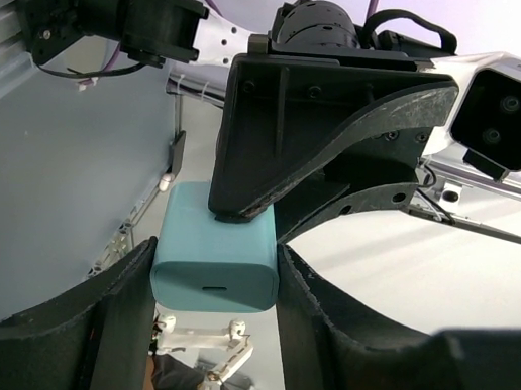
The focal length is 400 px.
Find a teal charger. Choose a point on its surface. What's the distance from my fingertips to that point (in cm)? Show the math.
Where the fingertips would meet: pixel (218, 250), depth ≈ 14.9 cm
Teal charger: pixel (213, 265), depth ≈ 12.2 cm
Forward = object depth - fingertip depth = 12.2 - 14.9 = -2.7 cm
Right of the fingertips ≈ 0.0 cm
Down from the fingertips ≈ 0.2 cm
Total distance = sqrt(forward^2 + right^2 + down^2) = sqrt((-2.7)^2 + 0.0^2 + 0.2^2) = 2.7 cm
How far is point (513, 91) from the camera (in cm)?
18.5
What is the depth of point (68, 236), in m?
0.628
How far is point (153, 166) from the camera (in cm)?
89.2
